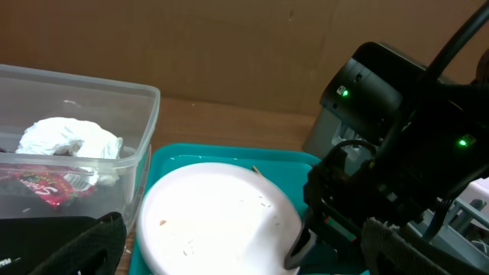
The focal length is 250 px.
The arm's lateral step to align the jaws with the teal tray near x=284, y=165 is 0.070 meters right.
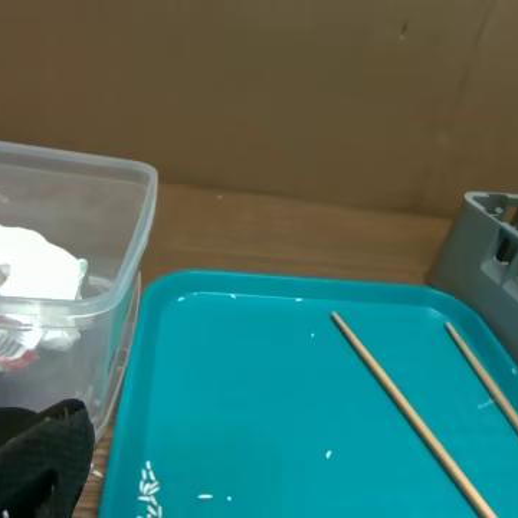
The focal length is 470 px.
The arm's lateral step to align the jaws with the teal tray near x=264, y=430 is 0.033 meters left.
